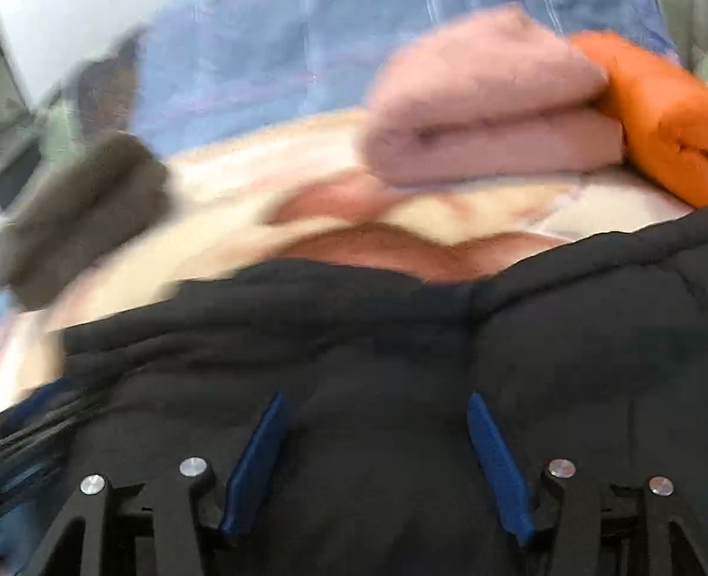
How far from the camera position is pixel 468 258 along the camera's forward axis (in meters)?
0.218

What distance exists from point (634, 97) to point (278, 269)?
0.922 ft

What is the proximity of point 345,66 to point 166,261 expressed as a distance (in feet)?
2.254

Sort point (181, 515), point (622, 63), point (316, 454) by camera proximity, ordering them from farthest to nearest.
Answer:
point (622, 63) > point (316, 454) > point (181, 515)

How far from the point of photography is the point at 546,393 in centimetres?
11.2

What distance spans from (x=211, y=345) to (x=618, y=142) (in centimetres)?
32.8

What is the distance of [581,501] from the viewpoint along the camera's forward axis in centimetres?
5.6

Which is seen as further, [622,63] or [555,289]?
[622,63]

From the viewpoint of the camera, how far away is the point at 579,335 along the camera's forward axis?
119 millimetres

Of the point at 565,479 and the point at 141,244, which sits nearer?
the point at 565,479

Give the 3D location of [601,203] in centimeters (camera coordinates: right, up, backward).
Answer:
(18.4, 6.7, -22.5)

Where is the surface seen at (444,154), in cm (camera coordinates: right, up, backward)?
(7.1, 10.7, -27.4)

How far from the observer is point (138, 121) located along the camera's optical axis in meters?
0.884

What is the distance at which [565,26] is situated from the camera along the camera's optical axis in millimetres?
623

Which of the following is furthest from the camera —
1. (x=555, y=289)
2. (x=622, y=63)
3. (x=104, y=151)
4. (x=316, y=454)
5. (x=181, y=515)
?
(x=104, y=151)

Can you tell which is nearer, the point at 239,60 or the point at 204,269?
the point at 204,269

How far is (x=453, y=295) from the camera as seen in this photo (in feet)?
0.518

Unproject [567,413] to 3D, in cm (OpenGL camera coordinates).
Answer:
(7.3, -4.3, -10.5)

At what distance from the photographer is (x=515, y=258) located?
0.207 meters

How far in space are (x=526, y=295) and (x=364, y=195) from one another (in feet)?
0.597

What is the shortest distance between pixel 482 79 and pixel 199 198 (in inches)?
17.64

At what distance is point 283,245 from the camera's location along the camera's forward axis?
0.920 ft

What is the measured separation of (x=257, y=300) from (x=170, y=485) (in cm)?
10.4
